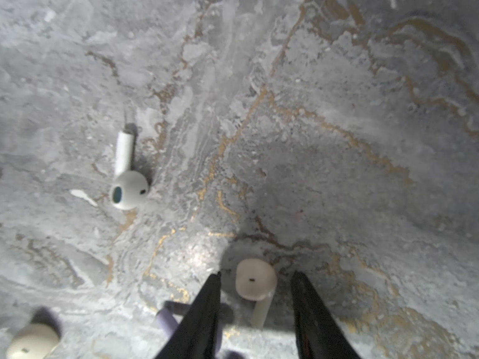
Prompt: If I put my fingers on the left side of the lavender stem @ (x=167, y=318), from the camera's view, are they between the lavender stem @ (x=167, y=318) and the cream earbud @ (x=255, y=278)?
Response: no

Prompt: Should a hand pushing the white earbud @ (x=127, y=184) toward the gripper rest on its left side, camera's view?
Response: yes

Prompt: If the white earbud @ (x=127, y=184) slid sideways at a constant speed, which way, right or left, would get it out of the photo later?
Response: right

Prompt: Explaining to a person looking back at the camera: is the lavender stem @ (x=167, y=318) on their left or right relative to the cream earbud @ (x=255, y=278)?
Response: right

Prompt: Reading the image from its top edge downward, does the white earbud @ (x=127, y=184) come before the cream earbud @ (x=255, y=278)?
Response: yes

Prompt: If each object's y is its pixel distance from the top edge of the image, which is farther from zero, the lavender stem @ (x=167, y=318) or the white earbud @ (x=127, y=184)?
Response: the lavender stem

